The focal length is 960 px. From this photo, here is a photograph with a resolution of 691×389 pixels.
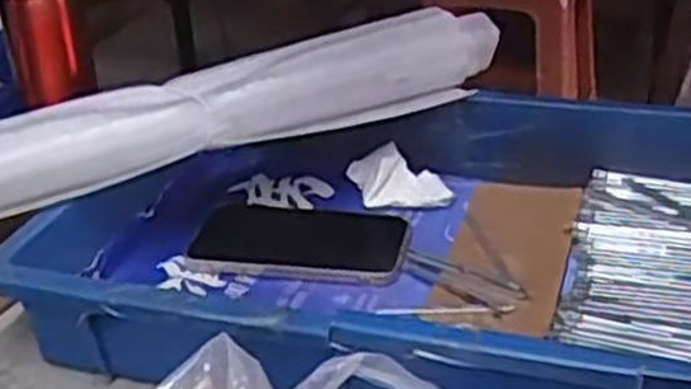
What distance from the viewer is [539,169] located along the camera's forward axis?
2.250 feet

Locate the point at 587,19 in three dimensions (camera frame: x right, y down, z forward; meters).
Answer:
(0.435, -0.314, 1.699)

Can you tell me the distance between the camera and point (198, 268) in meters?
0.64

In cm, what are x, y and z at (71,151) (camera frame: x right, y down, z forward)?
(-16.0, -2.5, 57.0)

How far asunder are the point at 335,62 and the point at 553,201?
192 mm

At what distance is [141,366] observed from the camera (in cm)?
55.8

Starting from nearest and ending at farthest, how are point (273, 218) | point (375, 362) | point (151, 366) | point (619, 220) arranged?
1. point (375, 362)
2. point (151, 366)
3. point (619, 220)
4. point (273, 218)

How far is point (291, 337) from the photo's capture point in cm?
48.8

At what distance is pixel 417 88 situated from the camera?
64.9 cm

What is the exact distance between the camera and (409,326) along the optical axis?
0.47 meters

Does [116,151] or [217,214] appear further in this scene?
[217,214]

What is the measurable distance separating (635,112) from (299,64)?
23.0cm

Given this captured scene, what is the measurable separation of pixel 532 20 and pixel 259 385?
4.317 feet

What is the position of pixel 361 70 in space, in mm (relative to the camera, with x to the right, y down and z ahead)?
(11, -82, 633)

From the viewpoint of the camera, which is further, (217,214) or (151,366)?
(217,214)

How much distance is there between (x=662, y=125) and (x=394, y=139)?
0.19 metres

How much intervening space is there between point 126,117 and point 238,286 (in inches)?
5.15

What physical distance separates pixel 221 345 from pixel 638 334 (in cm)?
23.9

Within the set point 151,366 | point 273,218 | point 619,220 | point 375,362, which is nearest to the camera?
point 375,362

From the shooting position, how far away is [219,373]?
0.43 meters

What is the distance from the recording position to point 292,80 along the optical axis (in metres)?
0.62

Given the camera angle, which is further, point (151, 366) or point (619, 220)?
point (619, 220)

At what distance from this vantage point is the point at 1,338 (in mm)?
600
